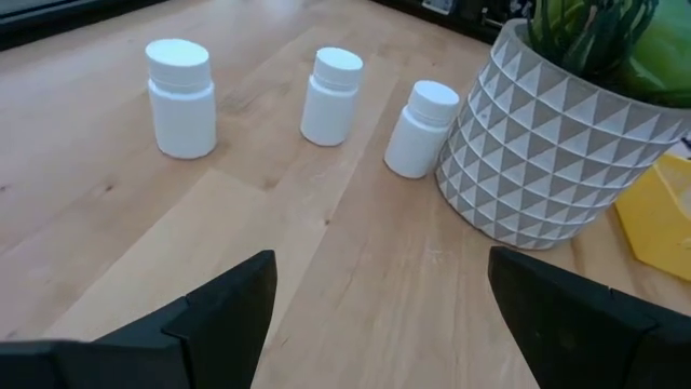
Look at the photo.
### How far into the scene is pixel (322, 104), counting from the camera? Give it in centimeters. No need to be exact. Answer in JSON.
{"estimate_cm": 27}

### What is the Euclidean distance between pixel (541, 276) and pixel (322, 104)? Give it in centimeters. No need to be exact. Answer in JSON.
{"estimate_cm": 22}

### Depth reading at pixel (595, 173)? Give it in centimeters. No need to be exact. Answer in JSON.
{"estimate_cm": 21}

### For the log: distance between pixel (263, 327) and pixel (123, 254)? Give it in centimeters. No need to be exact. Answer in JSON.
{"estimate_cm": 14}

